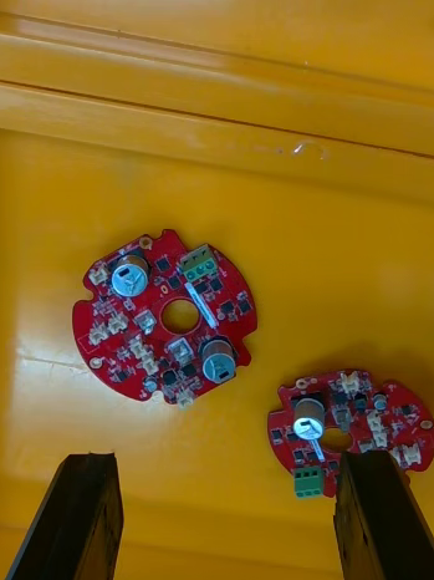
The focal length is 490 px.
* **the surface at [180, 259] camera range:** 0.239 m
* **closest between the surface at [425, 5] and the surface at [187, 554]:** the surface at [425, 5]
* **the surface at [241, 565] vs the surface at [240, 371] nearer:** the surface at [240, 371]
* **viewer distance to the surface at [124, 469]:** 0.312 m
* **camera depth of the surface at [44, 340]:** 0.273 m
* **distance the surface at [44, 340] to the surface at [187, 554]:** 0.176 m
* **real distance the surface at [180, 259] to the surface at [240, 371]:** 0.076 m
